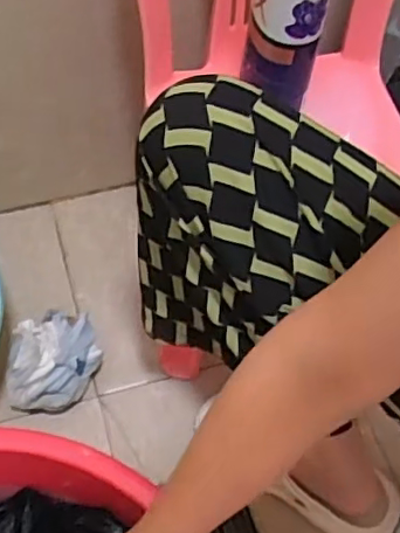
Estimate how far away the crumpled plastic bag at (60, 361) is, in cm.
84.1
